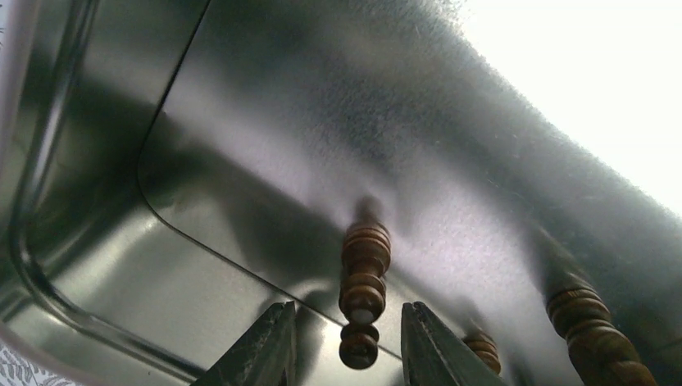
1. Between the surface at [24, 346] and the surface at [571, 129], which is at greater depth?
surface at [571, 129]
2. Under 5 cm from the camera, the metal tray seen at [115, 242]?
No
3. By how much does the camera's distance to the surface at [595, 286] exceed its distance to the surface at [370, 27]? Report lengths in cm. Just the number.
3.1
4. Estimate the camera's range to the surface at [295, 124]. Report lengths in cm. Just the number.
9.8
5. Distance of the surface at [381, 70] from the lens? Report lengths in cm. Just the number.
9.0
